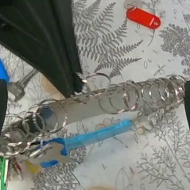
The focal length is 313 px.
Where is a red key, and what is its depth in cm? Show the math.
Position in the image: (144, 17)
Edges: (126, 10), (160, 25)
Apparent span = sqrt((160 - 126)^2 + (25 - 10)^2) = 37 px
Real span: about 4.9 cm
Distance = focal length * real span / apparent span = 313 * 4.9 / 37 = 41.5 cm
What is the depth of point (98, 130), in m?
0.328
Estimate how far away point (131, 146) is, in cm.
32.4
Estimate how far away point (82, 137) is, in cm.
32.0
